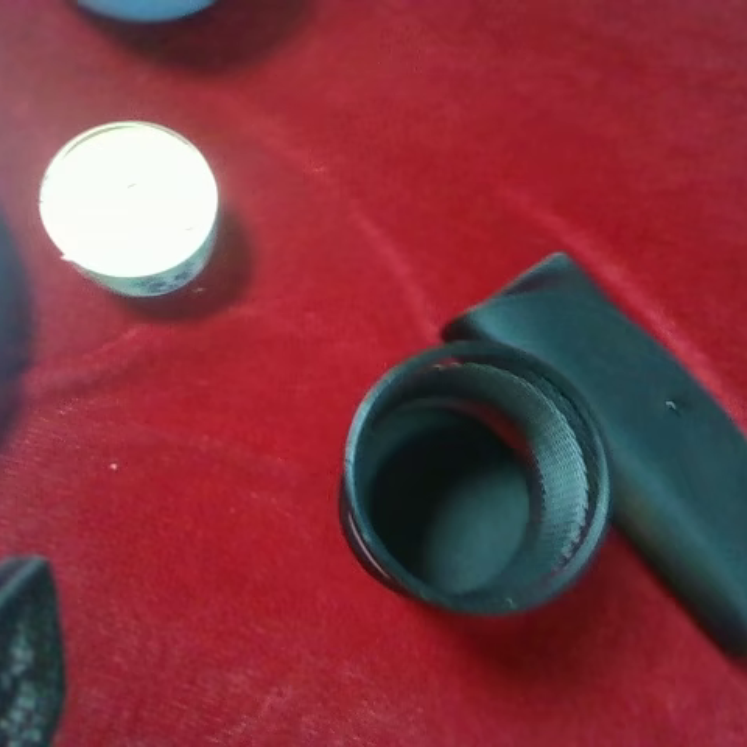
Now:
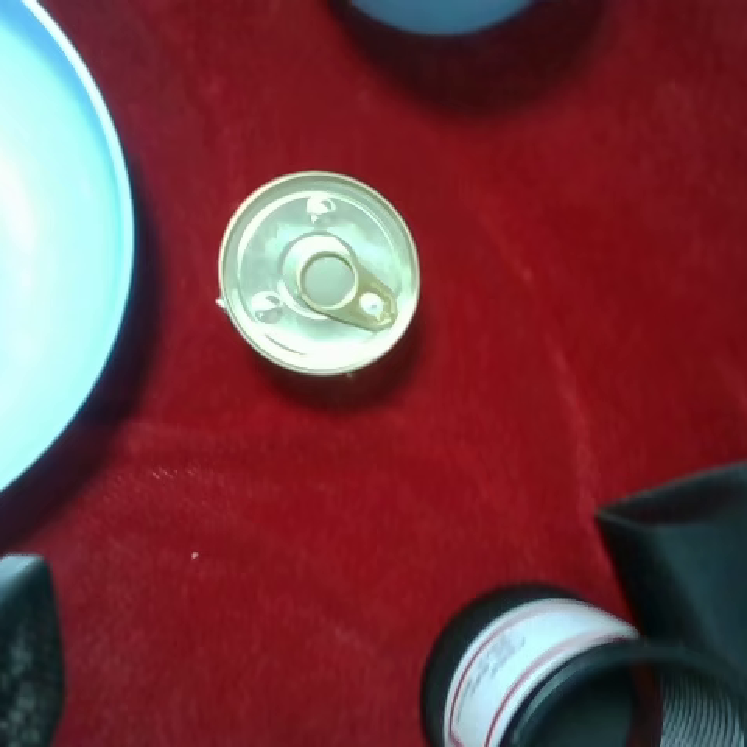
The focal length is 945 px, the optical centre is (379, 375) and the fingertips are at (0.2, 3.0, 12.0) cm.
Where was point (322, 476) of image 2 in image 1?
[201, 374]
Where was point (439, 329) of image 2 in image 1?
[261, 233]
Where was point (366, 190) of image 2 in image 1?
[154, 130]
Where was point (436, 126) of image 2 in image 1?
[210, 84]
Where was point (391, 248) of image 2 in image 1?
[184, 165]
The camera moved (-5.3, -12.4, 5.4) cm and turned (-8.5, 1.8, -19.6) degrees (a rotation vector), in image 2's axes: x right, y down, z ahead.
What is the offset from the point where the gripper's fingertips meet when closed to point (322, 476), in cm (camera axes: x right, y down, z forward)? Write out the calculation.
Match in image 1: (201, 374)
Lens distortion: small
Corrected for the turn = (201, 374) rotated by (8.5, -1.8, 19.6) degrees = (203, 168)
Disparity in y = 168 - 476 = -308 px
Pixels from centre = 168 - 375 = -207 px
Depth = (focal length · move down - pixels from centre · move ahead) / disparity = (945 · (-12.4) - (-207) · 5.4) / (-308) = (-11718 - (-1117.8)) / (-308) = -10600.2 / (-308) = 34.4 cm
Right of the camera = (x - centre x) · depth / focal length = (322 - 379) · 34.4 / 945 = -2.1 cm
Down from the camera = (y - centre y) · depth / focal length = (476 - 375) · 34.4 / 945 = 3.7 cm
From the fingertips = (right, down, depth) - fingertips = (-2.1, 3.7, 34.4) - (0.2, 3.0, 12.0) = (-2.3, 0.7, 22.4) cm
Would closing now pinch that exact spot? no
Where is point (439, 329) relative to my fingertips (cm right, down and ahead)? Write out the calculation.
Match in image 1: (261, 233)
Lens distortion: small
Corrected for the turn = (261, 233) rotated by (8.5, -1.8, 19.6) degrees = (308, 49)
Disparity in y = 49 - 329 = -280 px
Pixels from centre = 49 - 375 = -326 px
Depth = (focal length · move down - pixels from centre · move ahead) / disparity = (945 · (-12.4) - (-326) · 5.4) / (-280) = (-11718 - (-1760.4)) / (-280) = -9957.6 / (-280) = 35.6 cm
Right of the camera = (x - centre x) · depth / focal length = (439 - 379) · 35.6 / 945 = 2.3 cm
Down from the camera = (y - centre y) · depth / focal length = (329 - 375) · 35.6 / 945 = -1.7 cm
From the fingertips = (right, down, depth) - fingertips = (2.3, -1.7, 35.6) - (0.2, 3.0, 12.0) = (2.1, -4.7, 23.6) cm
Would closing now pinch that exact spot? no
